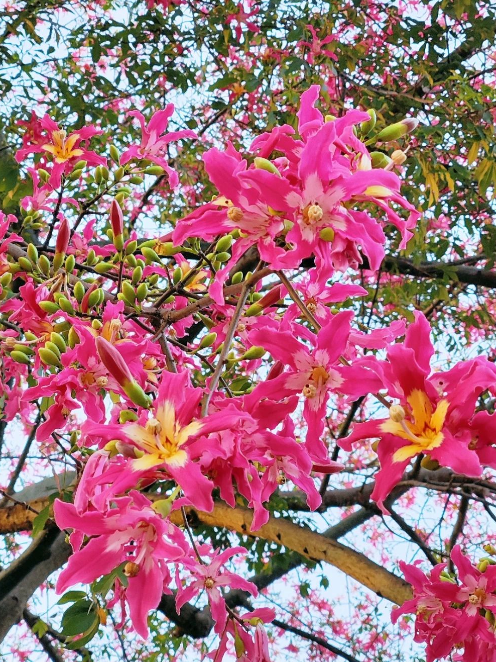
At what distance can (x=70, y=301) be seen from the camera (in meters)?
0.91

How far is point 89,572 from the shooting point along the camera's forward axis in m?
0.64

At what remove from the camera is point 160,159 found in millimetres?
1217

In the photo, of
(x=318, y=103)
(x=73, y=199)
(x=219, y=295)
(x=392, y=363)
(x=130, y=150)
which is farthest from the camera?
(x=318, y=103)

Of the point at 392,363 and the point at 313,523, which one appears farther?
the point at 313,523

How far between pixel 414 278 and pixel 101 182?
2110 mm

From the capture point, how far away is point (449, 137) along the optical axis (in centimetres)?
255

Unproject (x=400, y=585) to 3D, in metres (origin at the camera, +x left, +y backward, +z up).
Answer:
(-0.36, -1.75, -0.60)

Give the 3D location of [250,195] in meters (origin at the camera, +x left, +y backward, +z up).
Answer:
(0.00, -0.70, 0.13)

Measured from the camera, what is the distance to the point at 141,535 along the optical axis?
0.64 m

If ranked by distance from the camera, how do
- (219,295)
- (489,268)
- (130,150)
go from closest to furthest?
(219,295) → (130,150) → (489,268)

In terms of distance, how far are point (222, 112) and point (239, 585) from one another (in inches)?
82.6

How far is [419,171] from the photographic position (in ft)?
7.15

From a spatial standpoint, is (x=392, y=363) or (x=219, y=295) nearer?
(x=392, y=363)

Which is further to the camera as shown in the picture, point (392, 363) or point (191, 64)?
point (191, 64)

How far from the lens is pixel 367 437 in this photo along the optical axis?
2.21 ft

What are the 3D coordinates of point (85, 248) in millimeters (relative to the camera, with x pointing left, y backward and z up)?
(296, -1315, 151)

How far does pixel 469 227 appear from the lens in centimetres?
260

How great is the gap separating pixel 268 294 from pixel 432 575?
45cm

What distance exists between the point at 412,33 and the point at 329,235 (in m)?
2.14

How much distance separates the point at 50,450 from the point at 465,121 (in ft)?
5.54

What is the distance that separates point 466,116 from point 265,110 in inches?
28.7

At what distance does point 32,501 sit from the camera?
236cm
